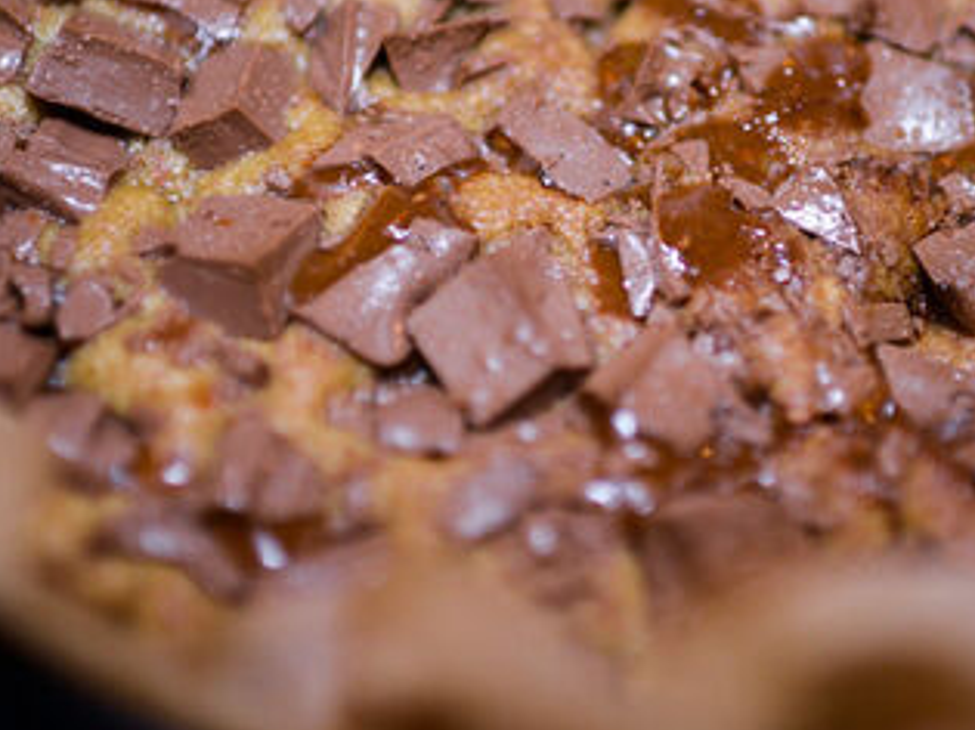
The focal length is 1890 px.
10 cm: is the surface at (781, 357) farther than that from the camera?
Yep.
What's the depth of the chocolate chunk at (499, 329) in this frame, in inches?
9.1 in.
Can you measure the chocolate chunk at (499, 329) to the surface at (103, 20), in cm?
7.3 cm.
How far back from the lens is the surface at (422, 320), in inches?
9.1 in.
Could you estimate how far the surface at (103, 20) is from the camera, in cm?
25.6 cm.
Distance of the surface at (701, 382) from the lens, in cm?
23.0 cm.
